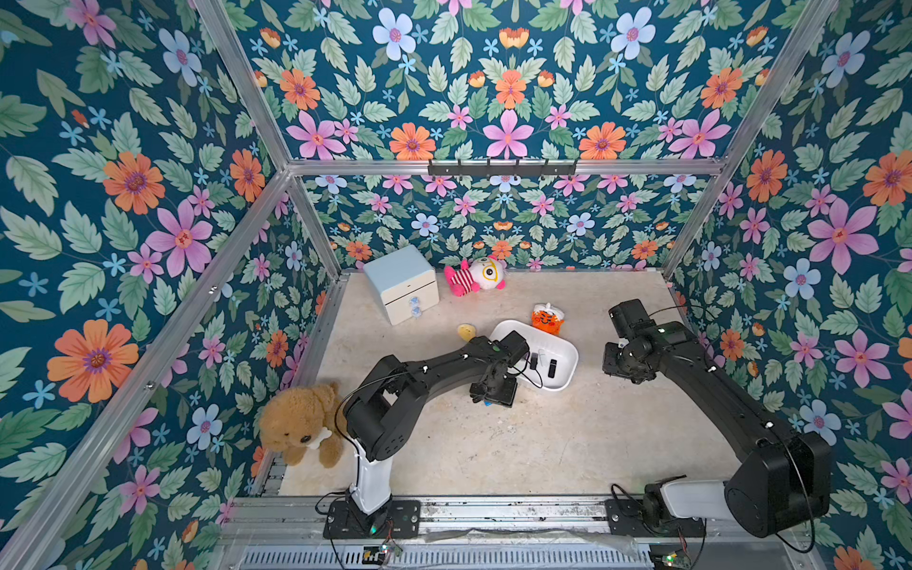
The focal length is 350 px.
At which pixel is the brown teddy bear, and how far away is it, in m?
(295, 420), 0.700 m
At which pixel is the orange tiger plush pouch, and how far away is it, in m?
(548, 318), 1.034 m
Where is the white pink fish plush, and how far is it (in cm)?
(474, 275), 112.6 cm
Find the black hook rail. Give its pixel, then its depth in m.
(460, 169), 0.938 m
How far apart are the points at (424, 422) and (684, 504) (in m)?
0.581
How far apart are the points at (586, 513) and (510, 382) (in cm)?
32.4
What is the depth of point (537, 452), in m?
0.844
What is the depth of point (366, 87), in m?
0.807
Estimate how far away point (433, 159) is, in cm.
95.0
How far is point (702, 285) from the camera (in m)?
1.087
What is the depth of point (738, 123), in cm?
88.0
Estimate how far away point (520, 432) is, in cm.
87.6
